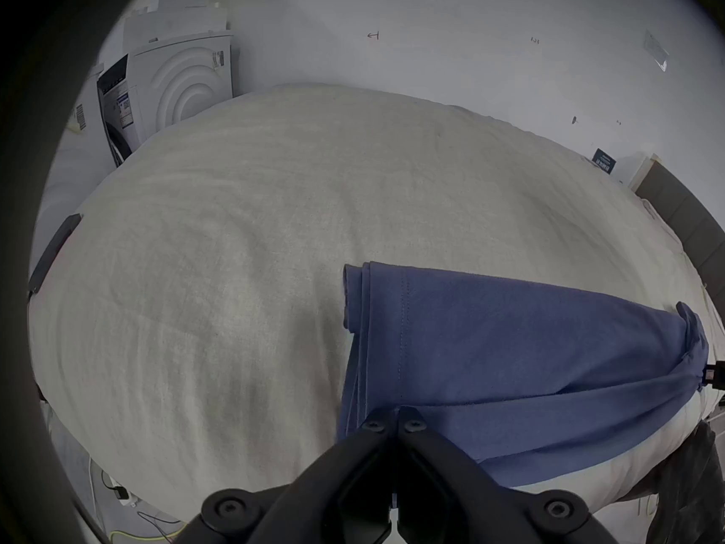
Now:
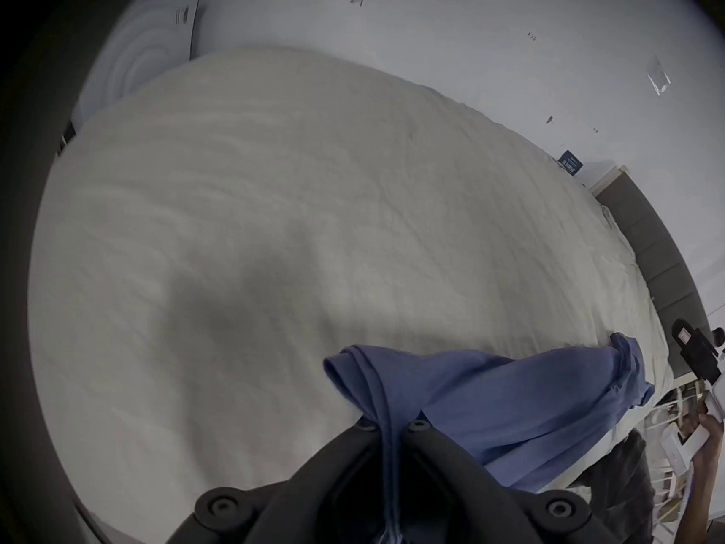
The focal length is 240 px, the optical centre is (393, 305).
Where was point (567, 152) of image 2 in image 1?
[598, 151]
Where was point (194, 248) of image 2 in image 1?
[249, 202]
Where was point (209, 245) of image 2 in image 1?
[262, 200]
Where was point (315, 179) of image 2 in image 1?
[354, 160]
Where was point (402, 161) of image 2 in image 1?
[433, 149]
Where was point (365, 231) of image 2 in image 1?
[400, 190]
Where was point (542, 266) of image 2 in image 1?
[584, 233]
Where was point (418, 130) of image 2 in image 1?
[446, 131]
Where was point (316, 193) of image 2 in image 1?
[356, 168]
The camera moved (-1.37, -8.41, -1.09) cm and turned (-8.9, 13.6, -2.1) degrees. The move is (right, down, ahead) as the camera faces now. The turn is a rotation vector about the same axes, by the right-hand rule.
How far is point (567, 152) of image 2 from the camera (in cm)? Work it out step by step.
In image 1: (598, 151)
Lens distortion: too large to triangulate
Depth ≈ 90.7 cm
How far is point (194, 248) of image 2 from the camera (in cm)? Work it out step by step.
In image 1: (249, 202)
Lens distortion: too large to triangulate
Depth ≈ 14.5 cm
